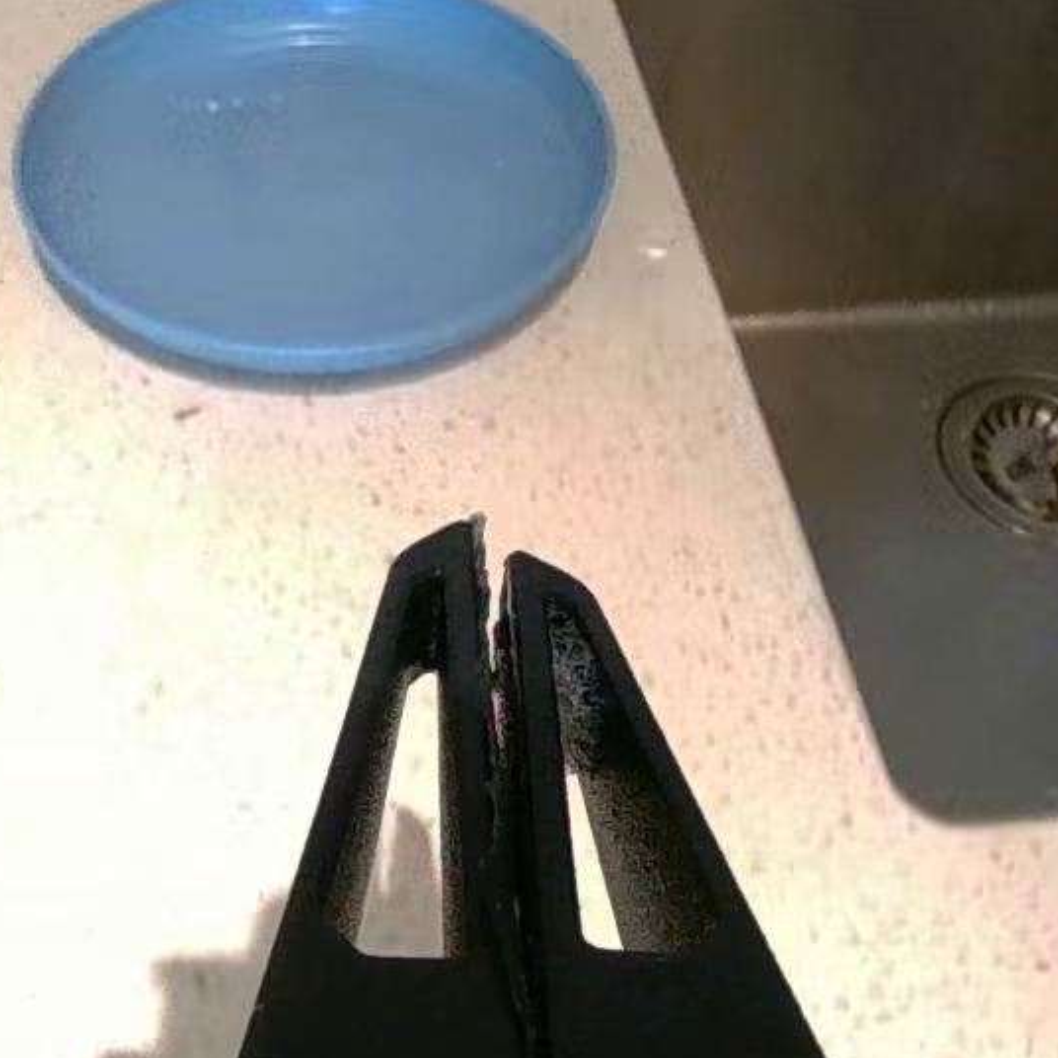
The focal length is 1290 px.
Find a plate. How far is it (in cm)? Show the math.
Location: (310, 170)
Edge pixels: (14, 175), (612, 175)
Size in pixels = 612 − 14 = 598 px
True size ≈ 20.5 cm
Distance = focal length × true size / size in pixels = 1290 × 20.5 / 598 = 44.2 cm
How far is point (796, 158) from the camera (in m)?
0.637
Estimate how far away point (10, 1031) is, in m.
0.300
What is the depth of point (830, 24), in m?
0.583
